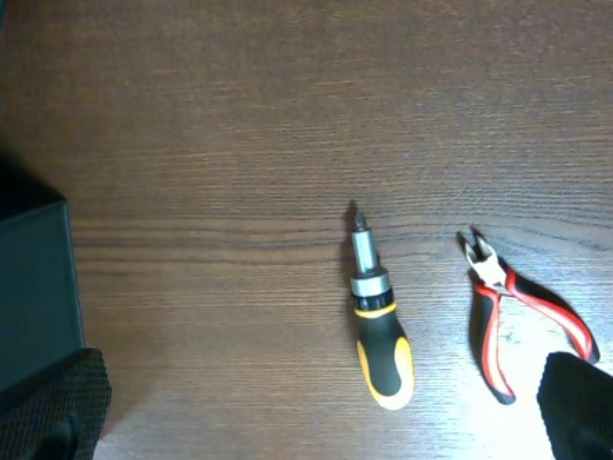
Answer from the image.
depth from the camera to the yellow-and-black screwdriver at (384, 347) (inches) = 10.0
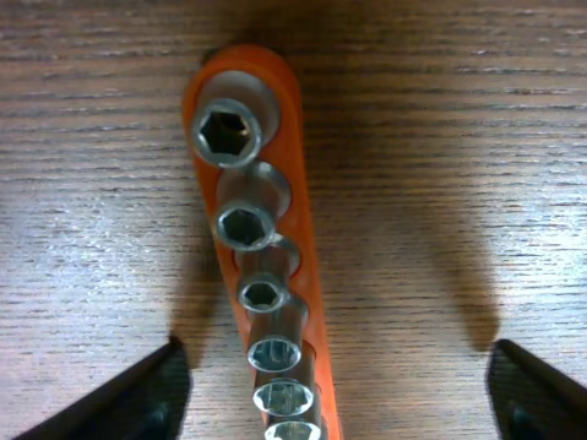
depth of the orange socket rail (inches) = 2.1
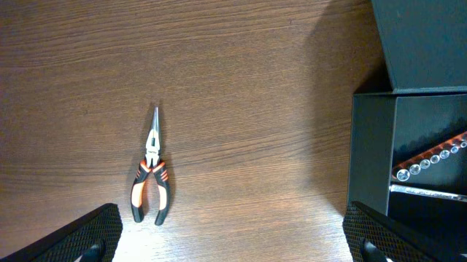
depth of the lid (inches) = 9.8
